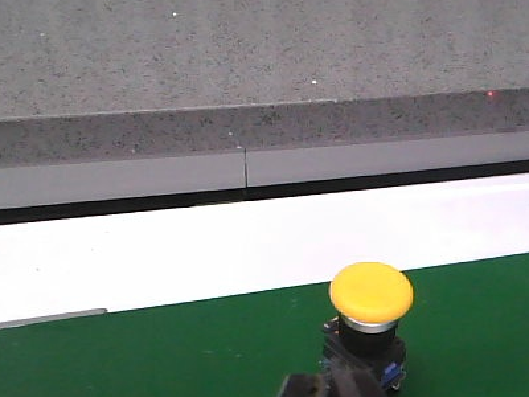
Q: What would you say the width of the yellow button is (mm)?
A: 37mm
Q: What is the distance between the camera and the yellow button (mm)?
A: 291mm
